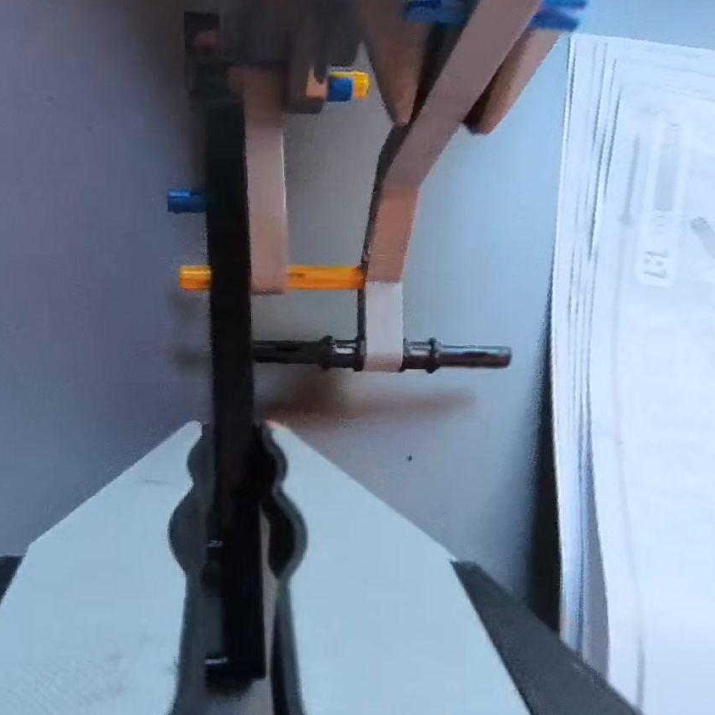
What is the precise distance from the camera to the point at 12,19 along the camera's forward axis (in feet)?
0.605

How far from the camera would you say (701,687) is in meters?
0.121

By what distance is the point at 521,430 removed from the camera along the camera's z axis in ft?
0.536

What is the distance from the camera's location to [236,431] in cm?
13.7

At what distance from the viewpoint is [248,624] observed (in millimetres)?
129

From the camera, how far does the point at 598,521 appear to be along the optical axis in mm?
140

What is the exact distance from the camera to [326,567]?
3.56 inches
